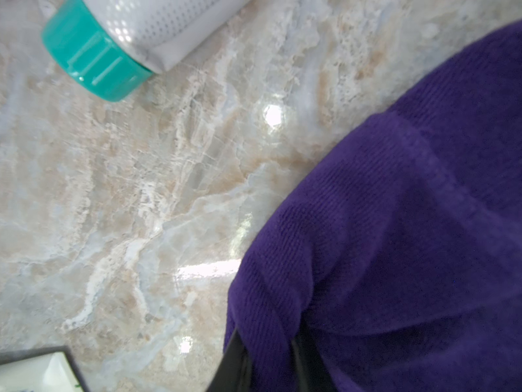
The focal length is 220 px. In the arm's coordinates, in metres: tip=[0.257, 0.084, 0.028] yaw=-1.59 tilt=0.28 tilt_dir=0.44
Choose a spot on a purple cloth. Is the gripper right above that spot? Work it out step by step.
Purple cloth: pixel (489, 132)
Going straight down, the gripper lands at: (278, 321)
Offset right in the picture ≈ 0.077 m
Offset up in the picture ≈ 0.074 m
Picture right, in the arm's axes = (cos(yaw), sin(yaw)) = (cos(-1.59), sin(-1.59)) = (-0.019, -1.000)
Picture up, in the arm's axes = (-sin(yaw), cos(yaw)) = (1.000, -0.019)
Move = offset right * picture right + offset up * picture up = 0.077 * (-0.019, -1.000) + 0.074 * (1.000, -0.019) = (0.073, -0.078) m
New position = tip + move = (0.257, 0.084) + (0.073, -0.078) = (0.330, 0.006) m
Length of the move = sqrt(0.073^2 + (-0.078)^2) = 0.107 m
Lined up (within 0.02 m)? 0.107 >= 0.02, so no
